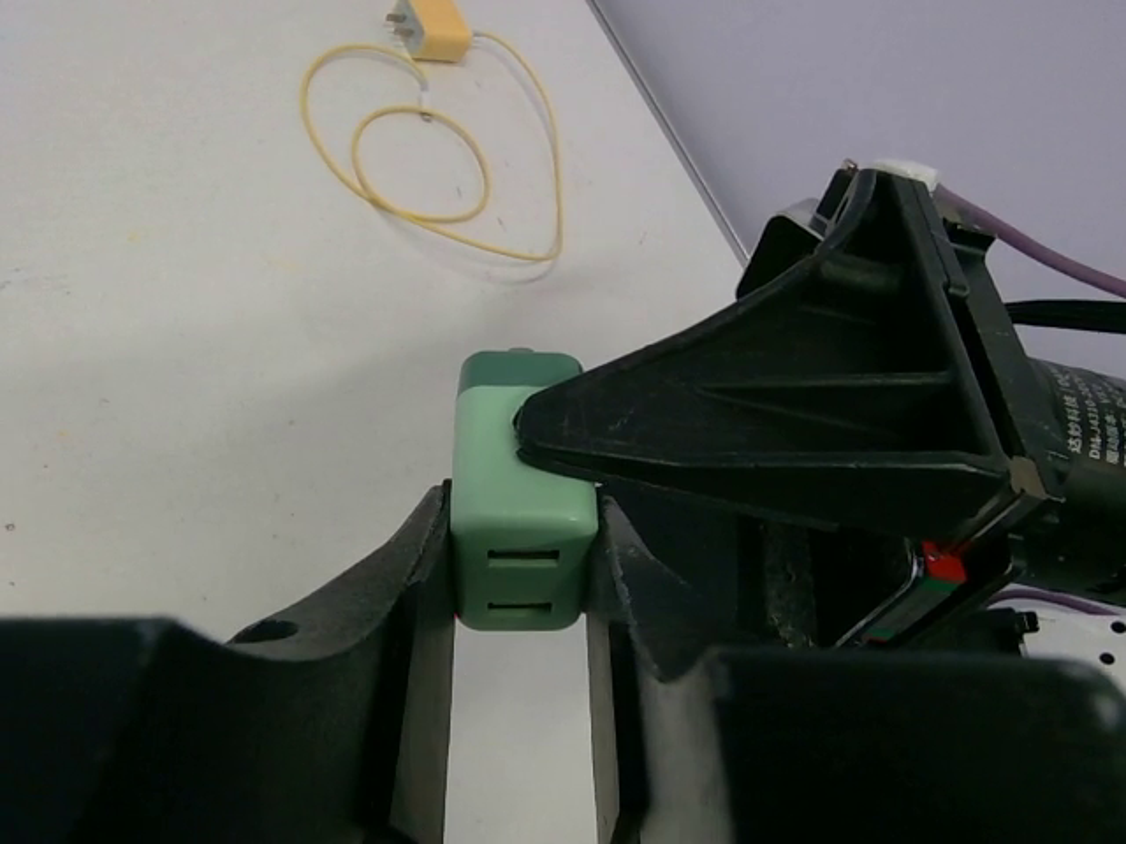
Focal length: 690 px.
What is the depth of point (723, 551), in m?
0.169
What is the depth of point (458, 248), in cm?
46.8
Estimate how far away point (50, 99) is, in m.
0.345
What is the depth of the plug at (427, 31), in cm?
50.8
